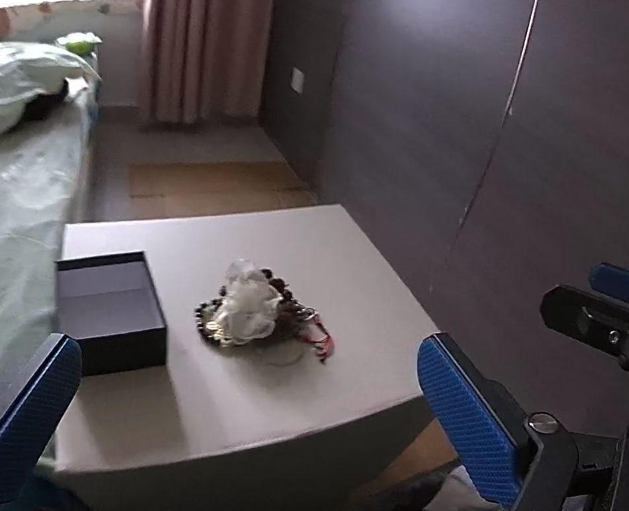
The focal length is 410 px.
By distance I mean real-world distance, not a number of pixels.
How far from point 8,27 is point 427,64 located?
174.1 cm

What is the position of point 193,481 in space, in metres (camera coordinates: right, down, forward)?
(-0.109, 0.226, 0.342)

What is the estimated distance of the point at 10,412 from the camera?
0.217 ft

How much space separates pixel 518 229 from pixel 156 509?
77.0cm

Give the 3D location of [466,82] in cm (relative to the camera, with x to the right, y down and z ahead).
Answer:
(35.3, -37.1, 80.4)

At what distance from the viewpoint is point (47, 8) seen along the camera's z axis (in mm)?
1248

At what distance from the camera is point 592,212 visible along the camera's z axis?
0.58m

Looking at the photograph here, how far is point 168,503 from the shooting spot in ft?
1.24

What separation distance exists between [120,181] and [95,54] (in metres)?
0.51

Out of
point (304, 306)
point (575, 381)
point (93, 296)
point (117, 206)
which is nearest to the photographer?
point (93, 296)

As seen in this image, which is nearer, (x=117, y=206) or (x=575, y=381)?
(x=575, y=381)

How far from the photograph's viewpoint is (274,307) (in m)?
0.43

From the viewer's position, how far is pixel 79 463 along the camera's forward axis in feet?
0.88

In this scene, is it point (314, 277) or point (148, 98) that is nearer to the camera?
point (314, 277)

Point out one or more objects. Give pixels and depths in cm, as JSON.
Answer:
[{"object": "low white table", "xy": [276, 235], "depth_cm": 58.7}, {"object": "dark grey wall", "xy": [474, 76], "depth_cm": 78.1}, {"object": "black box", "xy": [109, 310], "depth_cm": 37.1}]

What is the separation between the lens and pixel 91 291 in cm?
38.0

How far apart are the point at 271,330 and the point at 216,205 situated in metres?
1.06

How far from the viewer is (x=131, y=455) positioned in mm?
292
